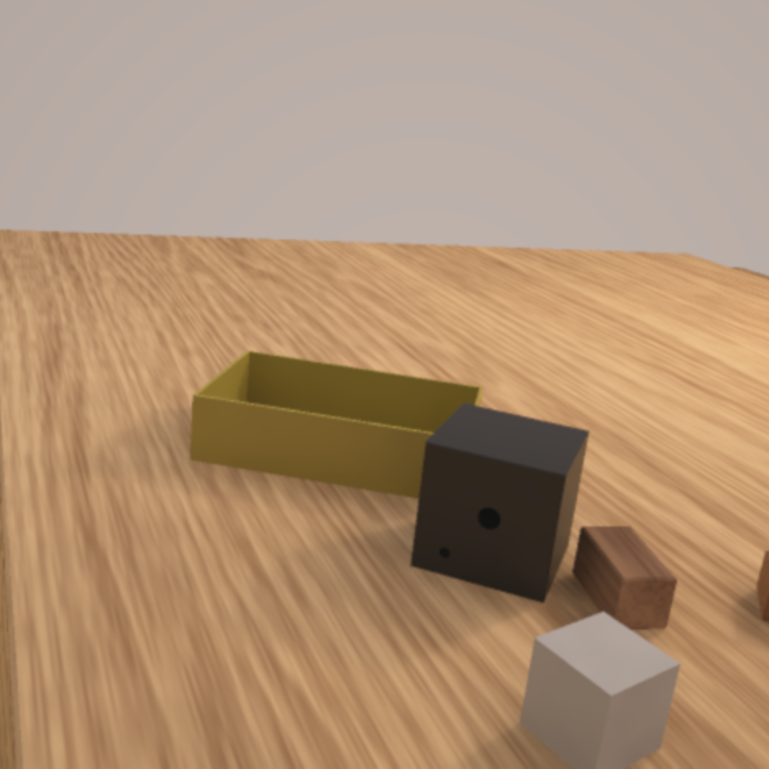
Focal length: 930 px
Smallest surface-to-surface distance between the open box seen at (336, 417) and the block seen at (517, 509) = 1.3 cm
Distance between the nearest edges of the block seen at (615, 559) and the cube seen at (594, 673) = 4.5 cm
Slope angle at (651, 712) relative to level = 90°
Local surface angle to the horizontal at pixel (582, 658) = 0°
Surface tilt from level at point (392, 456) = 90°
